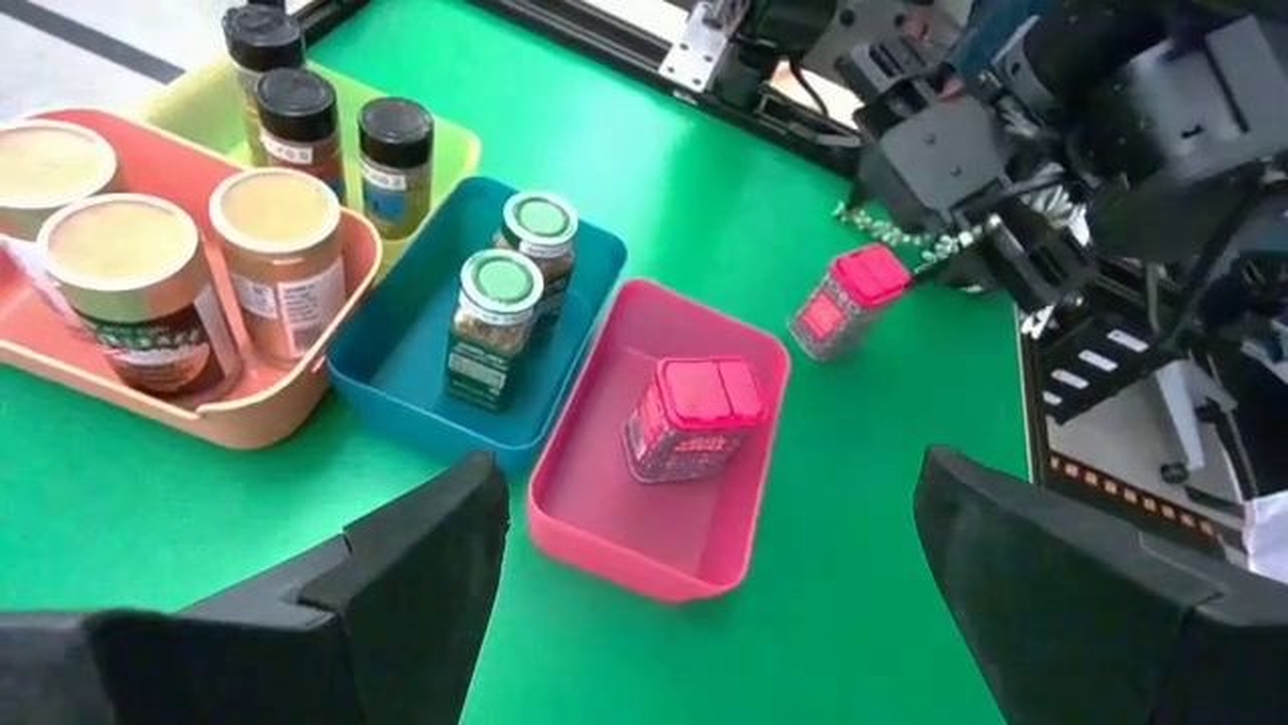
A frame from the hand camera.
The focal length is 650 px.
**Question:** What gripper opening do I need for the jar located at column 504, row 284 in centimetres? Tell me briefly.
**Answer:** It's about 4.3 centimeters across.

